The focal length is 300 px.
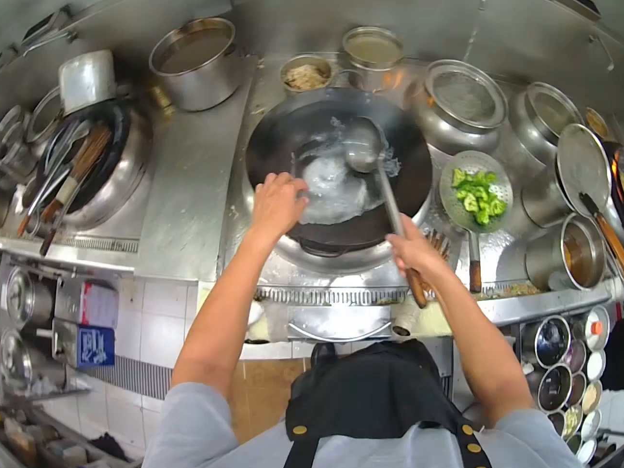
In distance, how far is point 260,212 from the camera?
49.5 centimetres

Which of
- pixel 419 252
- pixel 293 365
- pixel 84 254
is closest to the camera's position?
pixel 419 252

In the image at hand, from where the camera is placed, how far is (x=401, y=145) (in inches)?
29.16

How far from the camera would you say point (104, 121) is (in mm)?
865

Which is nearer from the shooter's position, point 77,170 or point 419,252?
point 419,252

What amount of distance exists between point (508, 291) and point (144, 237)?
1.150m

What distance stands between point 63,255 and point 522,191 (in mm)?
1795

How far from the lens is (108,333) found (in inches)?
58.00

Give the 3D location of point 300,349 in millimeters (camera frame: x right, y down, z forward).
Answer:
(-67, 625, 1521)

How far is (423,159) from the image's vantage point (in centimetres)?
66.5

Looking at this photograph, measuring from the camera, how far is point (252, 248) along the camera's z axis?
1.488 feet

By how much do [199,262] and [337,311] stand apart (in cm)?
39.6

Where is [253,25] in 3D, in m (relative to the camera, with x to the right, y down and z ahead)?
(-0.263, -0.871, 1.002)

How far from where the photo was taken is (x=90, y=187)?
0.806 m

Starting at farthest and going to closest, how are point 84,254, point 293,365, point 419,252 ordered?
point 293,365
point 84,254
point 419,252

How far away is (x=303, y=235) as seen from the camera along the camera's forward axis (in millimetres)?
631

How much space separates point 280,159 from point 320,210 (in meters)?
0.180

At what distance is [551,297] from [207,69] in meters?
1.349

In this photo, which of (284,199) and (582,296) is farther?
(582,296)

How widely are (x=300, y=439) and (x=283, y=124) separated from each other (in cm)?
70.2

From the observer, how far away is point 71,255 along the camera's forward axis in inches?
33.97

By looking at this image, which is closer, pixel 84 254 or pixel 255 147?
pixel 255 147

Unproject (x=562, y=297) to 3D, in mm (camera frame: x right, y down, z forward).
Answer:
(812, 222, 697)
